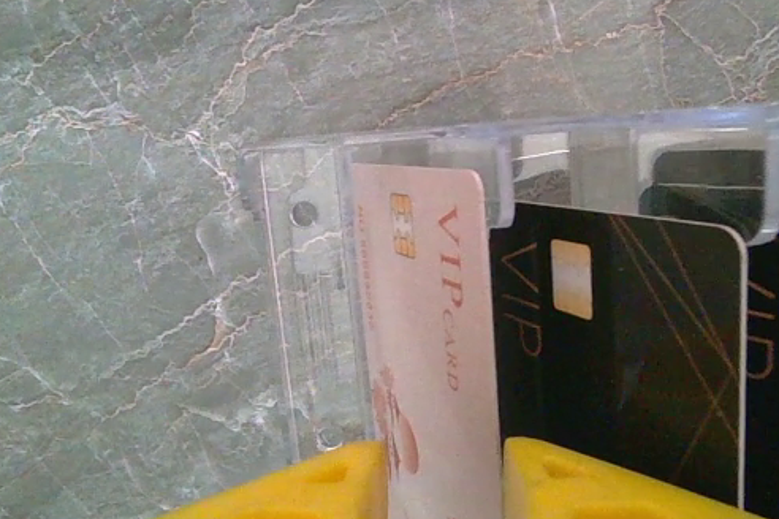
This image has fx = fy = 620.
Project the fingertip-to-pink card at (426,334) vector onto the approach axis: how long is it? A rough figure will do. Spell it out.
fifteen millimetres

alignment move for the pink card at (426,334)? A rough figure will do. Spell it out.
left: three millimetres / up: fourteen millimetres

